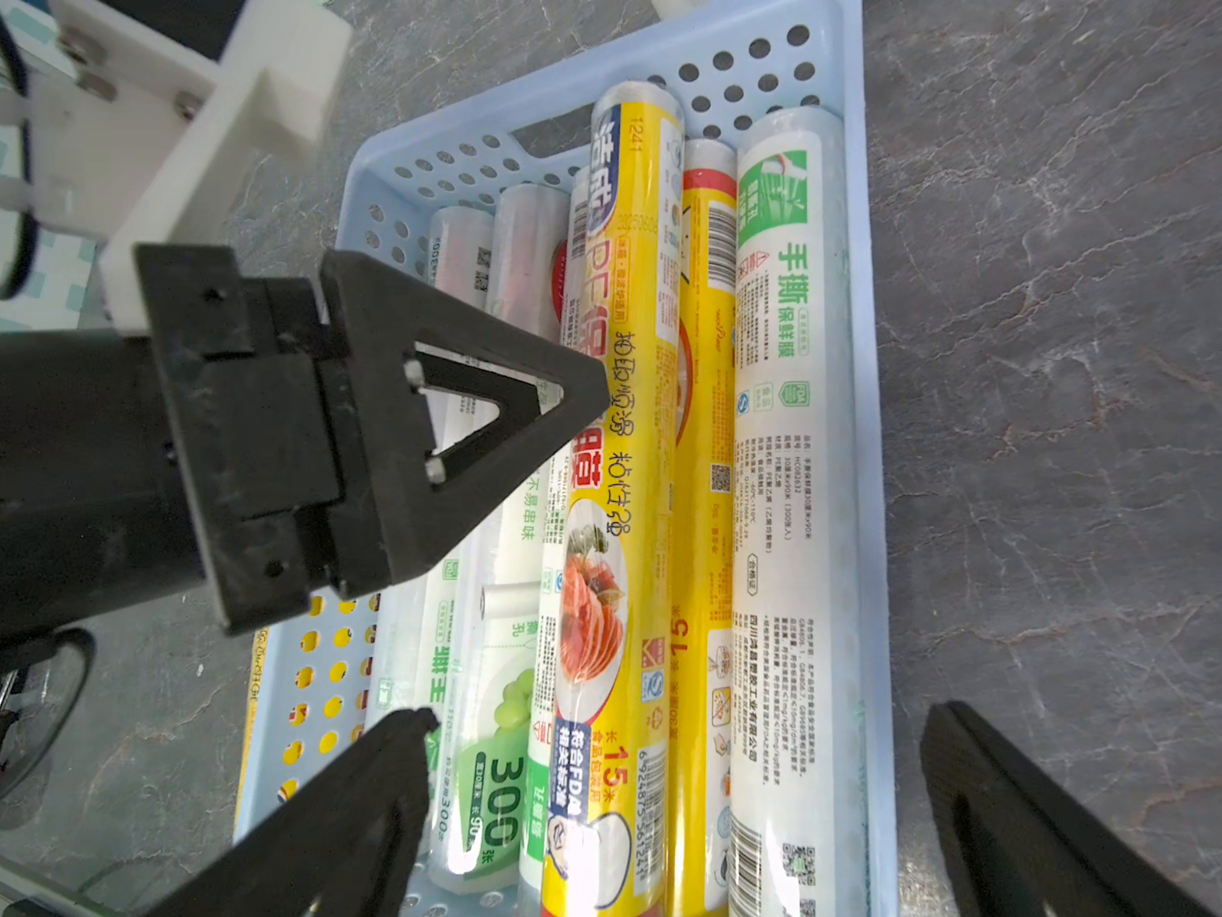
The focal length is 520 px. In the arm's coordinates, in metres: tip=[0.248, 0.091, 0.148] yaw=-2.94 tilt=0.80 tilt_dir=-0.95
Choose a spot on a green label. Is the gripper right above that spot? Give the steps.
Green label: pixel (773, 186)
Going straight down, the gripper lands at: (779, 679)
Gap right in the picture ≈ 0.006 m
Gap up in the picture ≈ 0.176 m
Picture right, in the arm's axes = (cos(yaw), sin(yaw)) = (cos(-2.94), sin(-2.94)) = (-0.980, -0.200)
Picture up, in the arm's axes = (-sin(yaw), cos(yaw)) = (0.200, -0.980)
Move = gap right · picture right + gap up · picture up = 0.006 · (-0.980, -0.200) + 0.176 · (0.200, -0.980) = (0.029, -0.174) m
Goal = tip + move = (0.248, 0.091) + (0.029, -0.174) = (0.277, -0.083) m
Distance to move = √(0.029² + (-0.174)²) = 0.176 m
Lined up (within 0.02 m)? 0.176 ≥ 0.02, so no
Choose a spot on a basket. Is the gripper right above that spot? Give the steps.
Basket: pixel (753, 56)
Going straight down, the gripper lands at: (779, 679)
Gap right in the picture ≈ 0.004 m
Gap up in the picture ≈ 0.222 m
Picture right, in the arm's axes = (cos(yaw), sin(yaw)) = (cos(-2.94), sin(-2.94)) = (-0.980, -0.200)
Picture up, in the arm's axes = (-sin(yaw), cos(yaw)) = (0.200, -0.980)
Move = gap right · picture right + gap up · picture up = 0.004 · (-0.980, -0.200) + 0.222 · (0.200, -0.980) = (0.040, -0.218) m
Goal = tip + move = (0.248, 0.091) + (0.040, -0.218) = (0.288, -0.127) m
Distance to move = √(0.040² + (-0.218)²) = 0.222 m
Lined up (within 0.02 m)? 0.222 ≥ 0.02, so no
